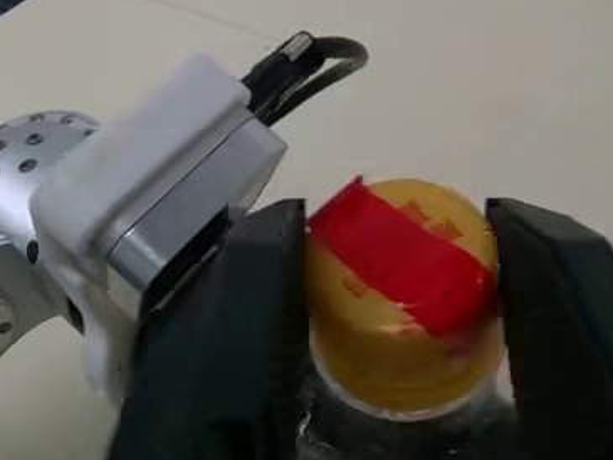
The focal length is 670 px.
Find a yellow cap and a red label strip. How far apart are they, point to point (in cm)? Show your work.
Yellow cap: at (397, 365), depth ≈ 9.0 cm
Red label strip: at (424, 272), depth ≈ 9.1 cm
Offset across the image ≈ 1.3 cm
Depth offset = 9.1 - 9.0 = 0.1 cm
Total distance = sqrt(offset across the image^2 + depth offset^2) = sqrt(1.3^2 + 0.1^2) = 1.3 cm
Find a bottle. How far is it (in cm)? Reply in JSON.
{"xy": [412, 459], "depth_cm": 10.3}
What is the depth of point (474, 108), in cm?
40.5
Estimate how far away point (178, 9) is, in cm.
56.3
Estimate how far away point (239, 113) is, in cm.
13.7
